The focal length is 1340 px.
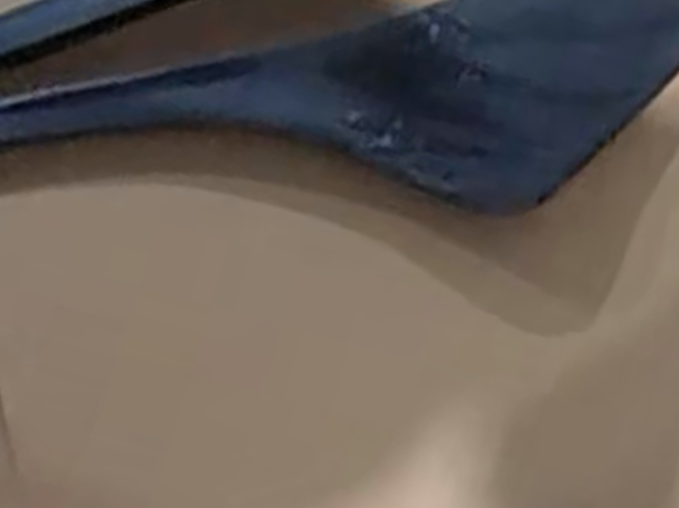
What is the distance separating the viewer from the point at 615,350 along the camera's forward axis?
13.66 inches

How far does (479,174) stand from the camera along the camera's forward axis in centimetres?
34.5

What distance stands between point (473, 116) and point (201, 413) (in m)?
0.103

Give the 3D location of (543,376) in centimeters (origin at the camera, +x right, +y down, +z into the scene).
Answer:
(5.3, 3.2, 34.6)

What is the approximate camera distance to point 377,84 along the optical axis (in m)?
0.350

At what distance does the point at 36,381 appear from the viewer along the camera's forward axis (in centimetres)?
35.2

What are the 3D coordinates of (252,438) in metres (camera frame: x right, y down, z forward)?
(-0.022, 0.047, 0.347)

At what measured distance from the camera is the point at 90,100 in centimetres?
36.4

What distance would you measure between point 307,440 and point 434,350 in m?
0.040

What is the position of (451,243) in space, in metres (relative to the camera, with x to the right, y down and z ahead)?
(0.030, -0.003, 0.357)

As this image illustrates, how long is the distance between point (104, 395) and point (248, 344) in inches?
1.51

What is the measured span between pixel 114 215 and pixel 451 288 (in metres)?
0.091

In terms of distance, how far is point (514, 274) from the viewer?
0.353m

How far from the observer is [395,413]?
346 mm

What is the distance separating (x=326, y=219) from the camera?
14.22 inches

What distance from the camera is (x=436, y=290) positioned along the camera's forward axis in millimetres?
354

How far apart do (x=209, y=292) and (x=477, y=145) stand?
0.080 meters
